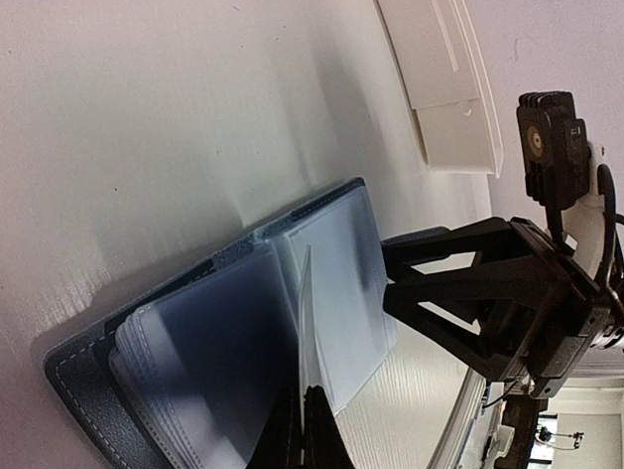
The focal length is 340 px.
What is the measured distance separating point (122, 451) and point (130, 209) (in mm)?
69

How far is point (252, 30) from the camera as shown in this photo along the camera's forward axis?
123mm

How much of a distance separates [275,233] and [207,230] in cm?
2.5

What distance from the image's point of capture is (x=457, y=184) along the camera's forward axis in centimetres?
37.9

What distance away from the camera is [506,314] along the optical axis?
0.144 meters

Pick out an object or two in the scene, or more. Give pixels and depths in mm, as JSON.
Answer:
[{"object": "card", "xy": [307, 323], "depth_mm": 123}, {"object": "pockets", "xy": [210, 343], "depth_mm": 89}]

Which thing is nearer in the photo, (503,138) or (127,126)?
(127,126)

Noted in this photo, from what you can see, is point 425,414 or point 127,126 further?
point 425,414

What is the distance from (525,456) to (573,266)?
1880 millimetres

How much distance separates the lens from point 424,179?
10.82 inches

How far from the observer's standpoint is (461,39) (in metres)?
0.210

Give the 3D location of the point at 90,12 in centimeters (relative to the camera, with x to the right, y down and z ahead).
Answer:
(-6.5, -6.6, 7.0)

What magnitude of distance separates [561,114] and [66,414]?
20.5cm

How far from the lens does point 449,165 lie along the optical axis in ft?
0.878

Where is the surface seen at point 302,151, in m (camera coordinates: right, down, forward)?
(-0.004, -0.036, 0.146)

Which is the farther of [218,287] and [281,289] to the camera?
[281,289]

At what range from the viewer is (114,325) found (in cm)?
7.4

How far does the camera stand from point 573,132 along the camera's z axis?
0.114 meters
